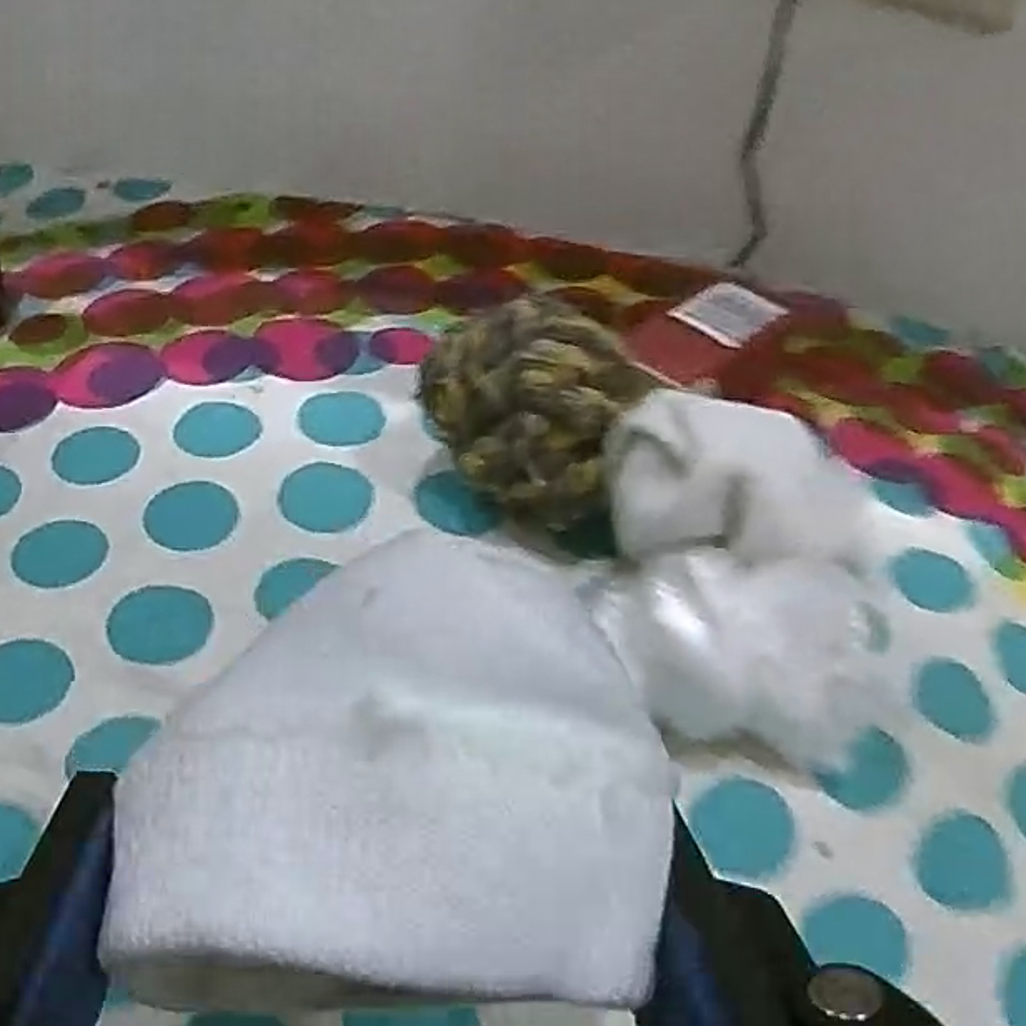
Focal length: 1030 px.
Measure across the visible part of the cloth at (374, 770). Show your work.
Real size ~ 4.9 cm
Edges: (127, 770), (672, 770)
Size in pixels = 672 - 127 = 545 px
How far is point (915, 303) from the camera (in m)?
0.341
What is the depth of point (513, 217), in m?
0.375
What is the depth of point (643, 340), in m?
0.267
